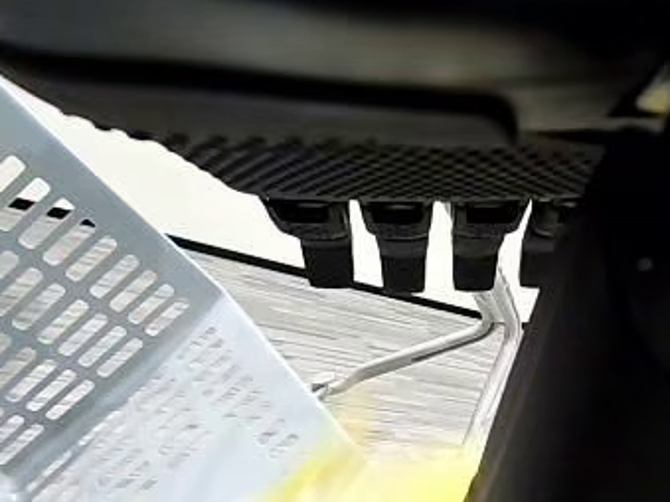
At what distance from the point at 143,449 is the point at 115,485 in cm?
2.3

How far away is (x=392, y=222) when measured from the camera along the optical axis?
0.412 feet

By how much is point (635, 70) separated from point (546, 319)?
1.00 inches

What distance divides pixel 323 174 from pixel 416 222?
0.151 ft

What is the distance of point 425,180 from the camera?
0.262 feet

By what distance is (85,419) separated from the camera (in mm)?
363

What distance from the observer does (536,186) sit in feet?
0.240

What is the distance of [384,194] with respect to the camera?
0.291ft

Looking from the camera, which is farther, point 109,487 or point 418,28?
point 109,487

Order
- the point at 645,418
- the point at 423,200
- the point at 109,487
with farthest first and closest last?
the point at 109,487
the point at 423,200
the point at 645,418

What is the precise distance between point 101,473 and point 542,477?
1.096ft

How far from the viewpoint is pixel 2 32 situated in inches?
2.49

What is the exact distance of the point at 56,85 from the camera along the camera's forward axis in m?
0.068

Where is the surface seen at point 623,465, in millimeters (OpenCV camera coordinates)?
(27, 20, 50)

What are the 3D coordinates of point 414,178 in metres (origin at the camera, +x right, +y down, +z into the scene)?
(0.011, -0.009, 0.080)

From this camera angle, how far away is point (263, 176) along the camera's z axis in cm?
8.7

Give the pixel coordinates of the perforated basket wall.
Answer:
(56, 313)
